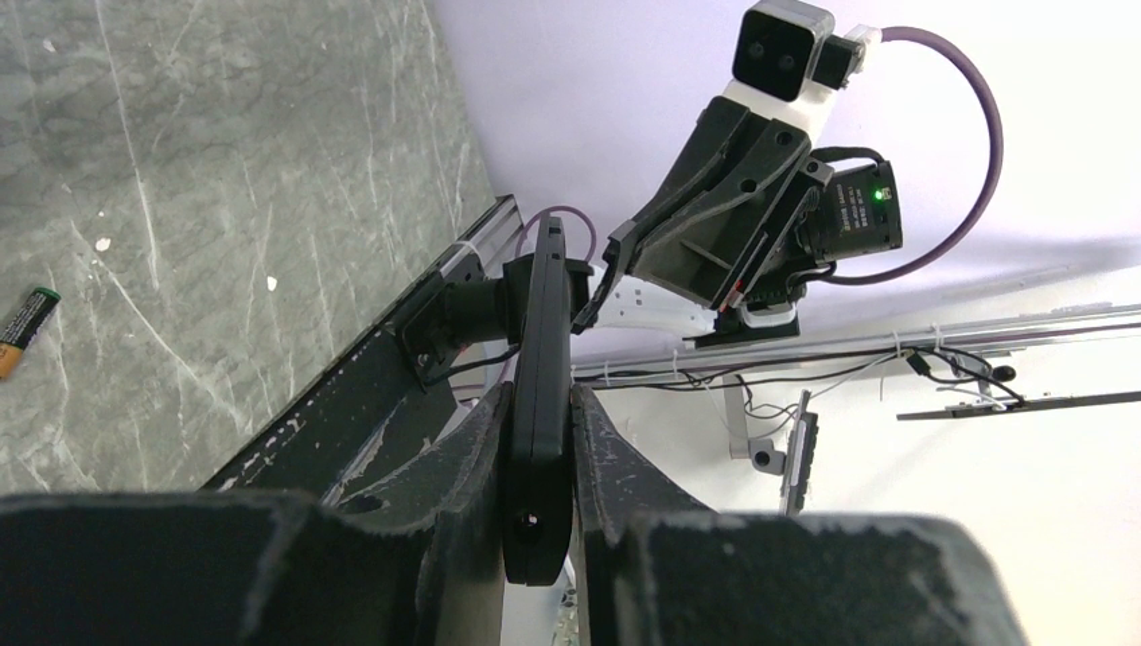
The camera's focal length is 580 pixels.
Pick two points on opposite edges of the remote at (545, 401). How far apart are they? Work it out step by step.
Real size ≈ 1.1 cm
Edges: (512, 401), (567, 401)
Apparent size = 567 - 512 = 55 px
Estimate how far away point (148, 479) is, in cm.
29.2
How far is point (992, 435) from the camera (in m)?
0.972
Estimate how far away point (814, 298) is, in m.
0.858
